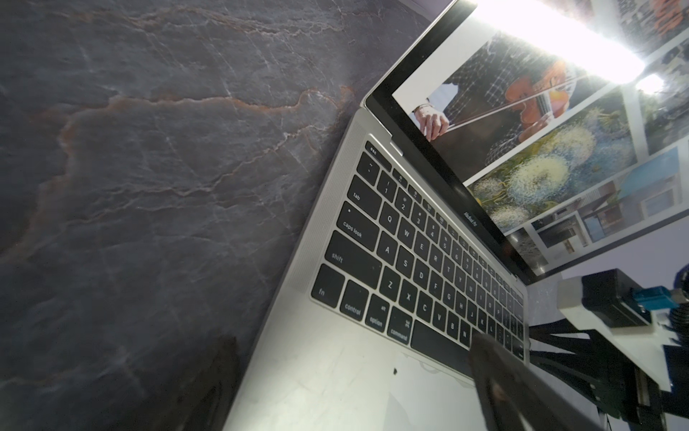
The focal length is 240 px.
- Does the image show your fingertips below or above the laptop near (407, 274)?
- below
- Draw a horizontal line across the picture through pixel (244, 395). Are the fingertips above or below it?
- above
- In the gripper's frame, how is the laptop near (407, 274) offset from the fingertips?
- right by 1.6 inches, then down by 0.9 inches, then forward by 2.7 inches
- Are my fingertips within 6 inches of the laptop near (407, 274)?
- yes
